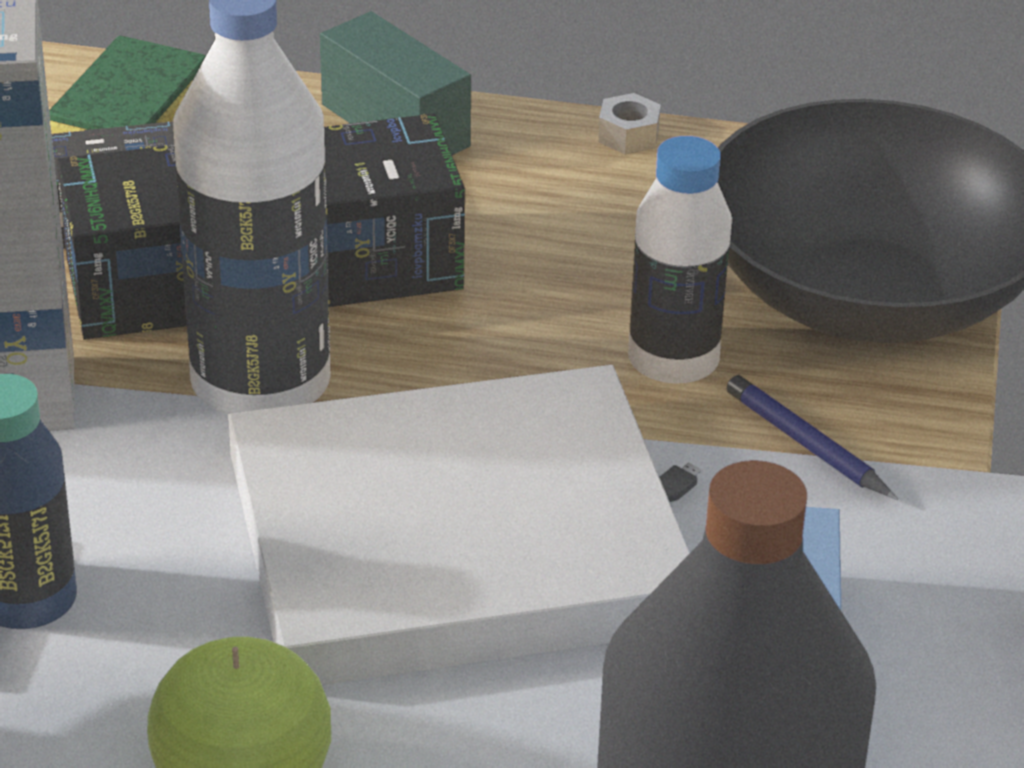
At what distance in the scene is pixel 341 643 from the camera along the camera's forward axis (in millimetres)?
1187

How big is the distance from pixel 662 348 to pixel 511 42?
187.9 centimetres

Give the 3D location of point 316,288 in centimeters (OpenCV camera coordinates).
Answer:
(-9.3, -4.6, 131.3)

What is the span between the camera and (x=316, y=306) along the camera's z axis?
1.319 metres

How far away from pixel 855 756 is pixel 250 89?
1.639 feet

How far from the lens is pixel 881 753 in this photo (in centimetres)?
117.6

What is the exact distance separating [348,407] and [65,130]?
0.294 meters

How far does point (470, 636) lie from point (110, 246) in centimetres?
29.5

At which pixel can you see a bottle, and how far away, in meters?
(680, 265), 1.324 meters

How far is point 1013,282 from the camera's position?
1346mm

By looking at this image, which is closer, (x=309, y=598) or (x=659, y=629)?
(x=659, y=629)

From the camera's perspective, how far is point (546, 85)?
10.259 feet

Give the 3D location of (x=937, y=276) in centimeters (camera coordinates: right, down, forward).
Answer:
(22.2, -5.6, 143.7)

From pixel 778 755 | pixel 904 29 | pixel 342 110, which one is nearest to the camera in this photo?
pixel 778 755

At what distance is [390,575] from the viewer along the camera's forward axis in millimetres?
1217

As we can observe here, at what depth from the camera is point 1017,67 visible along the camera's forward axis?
10.424 feet

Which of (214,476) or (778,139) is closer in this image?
(214,476)

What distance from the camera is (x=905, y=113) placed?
1468 millimetres
